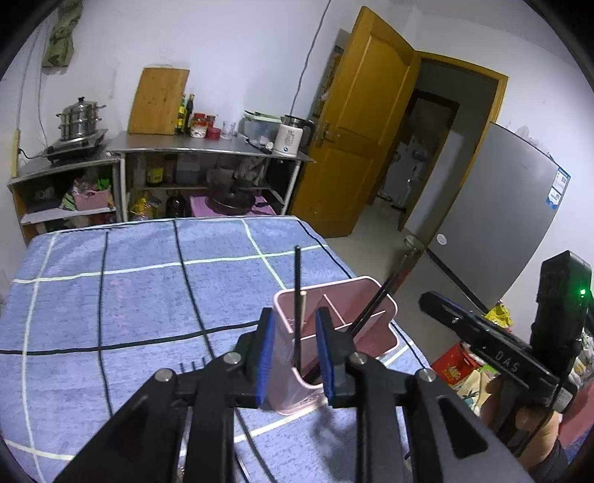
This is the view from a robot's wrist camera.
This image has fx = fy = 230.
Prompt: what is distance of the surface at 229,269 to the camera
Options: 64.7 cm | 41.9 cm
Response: 41.9 cm

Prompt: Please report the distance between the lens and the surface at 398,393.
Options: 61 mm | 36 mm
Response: 61 mm

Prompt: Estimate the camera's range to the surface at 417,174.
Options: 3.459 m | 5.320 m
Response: 3.459 m

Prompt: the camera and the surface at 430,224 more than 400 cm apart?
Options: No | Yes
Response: No

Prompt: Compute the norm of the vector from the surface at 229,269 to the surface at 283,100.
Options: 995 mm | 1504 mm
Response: 1504 mm

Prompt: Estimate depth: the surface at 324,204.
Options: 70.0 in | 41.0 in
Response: 70.0 in

